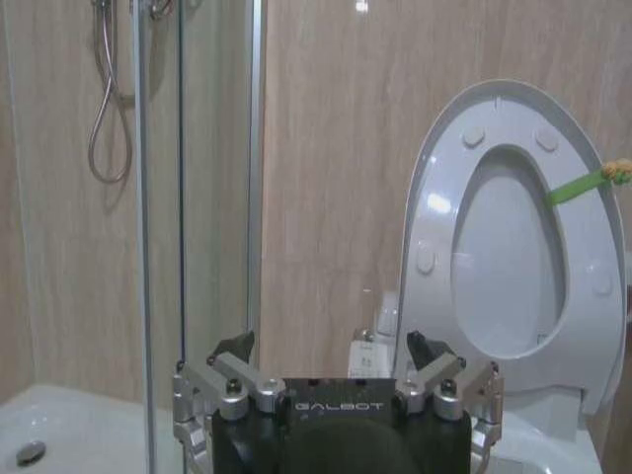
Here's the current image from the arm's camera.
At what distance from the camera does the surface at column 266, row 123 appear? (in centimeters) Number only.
95.1

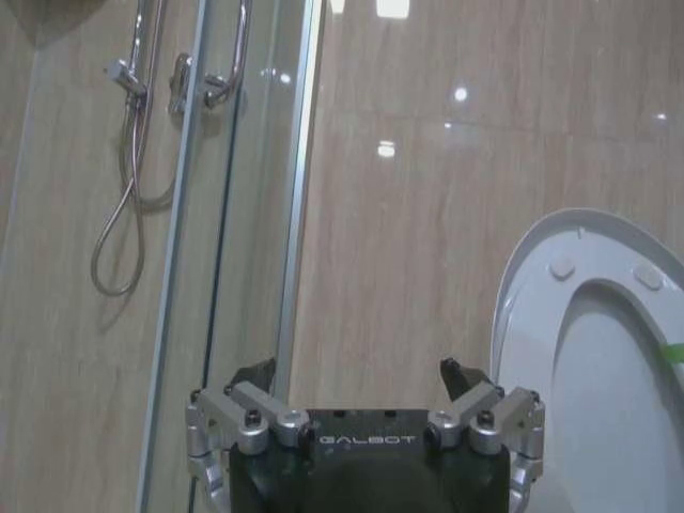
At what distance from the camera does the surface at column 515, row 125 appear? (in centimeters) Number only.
87.3

